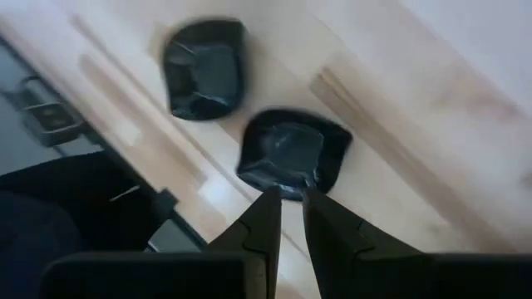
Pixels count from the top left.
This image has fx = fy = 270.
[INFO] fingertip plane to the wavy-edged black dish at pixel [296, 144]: 119 millimeters
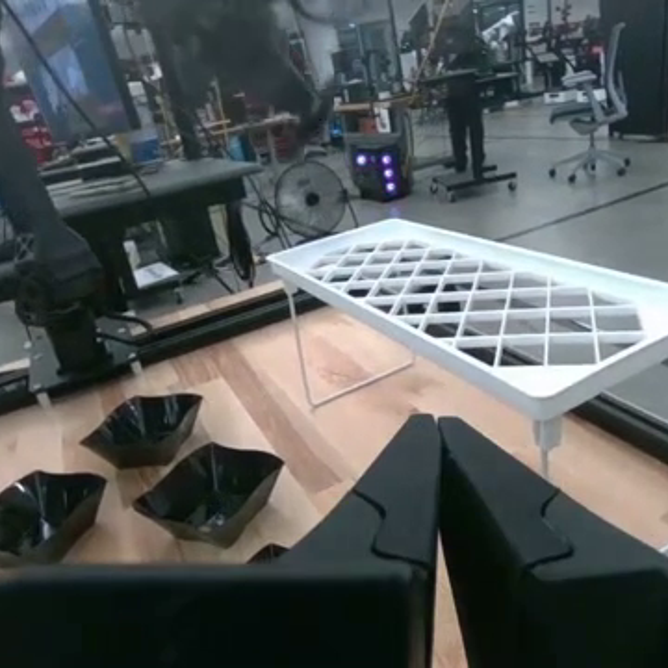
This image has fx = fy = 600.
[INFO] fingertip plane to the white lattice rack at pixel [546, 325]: 218 millimeters
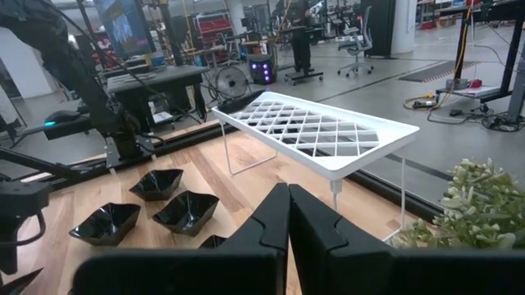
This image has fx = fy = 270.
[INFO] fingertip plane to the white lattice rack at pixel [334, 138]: 222 millimeters
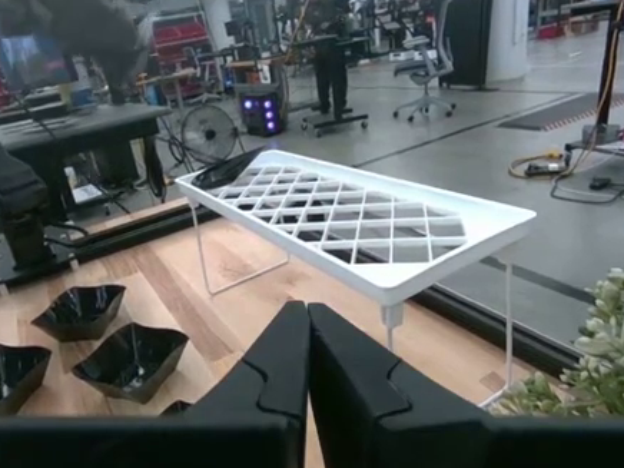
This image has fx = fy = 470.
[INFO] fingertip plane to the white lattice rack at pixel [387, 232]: 225 millimeters
